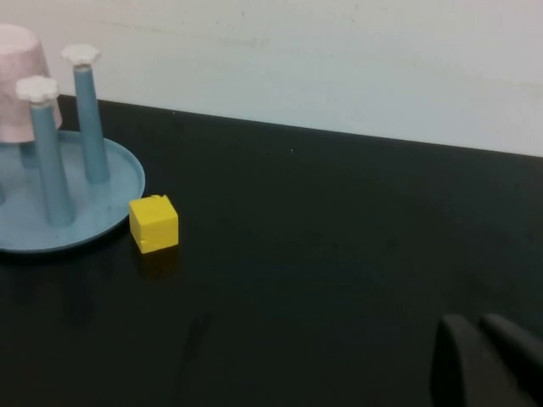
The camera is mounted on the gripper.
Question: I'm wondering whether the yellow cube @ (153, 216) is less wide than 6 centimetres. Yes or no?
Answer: yes

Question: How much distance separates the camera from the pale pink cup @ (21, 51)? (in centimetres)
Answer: about 31.1 centimetres

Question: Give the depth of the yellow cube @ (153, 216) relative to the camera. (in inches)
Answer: about 13.3 inches

